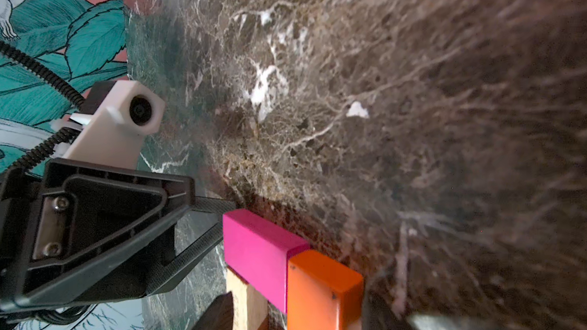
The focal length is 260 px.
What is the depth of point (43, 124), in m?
0.410
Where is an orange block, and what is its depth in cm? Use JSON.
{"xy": [322, 305], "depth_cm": 9.6}
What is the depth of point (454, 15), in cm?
7.1
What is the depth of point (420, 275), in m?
0.083
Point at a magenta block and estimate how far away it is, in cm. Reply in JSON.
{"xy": [260, 252], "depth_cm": 12.5}
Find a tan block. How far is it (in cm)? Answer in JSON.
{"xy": [244, 312], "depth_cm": 14.3}
